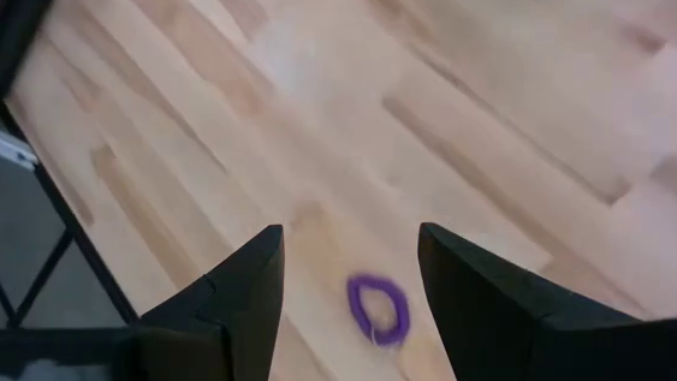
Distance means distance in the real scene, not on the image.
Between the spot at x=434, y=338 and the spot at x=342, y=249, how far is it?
9.0 cm.
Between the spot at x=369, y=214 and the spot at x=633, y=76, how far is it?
18.3 cm.
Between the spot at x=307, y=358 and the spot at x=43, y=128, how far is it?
42.6 cm.
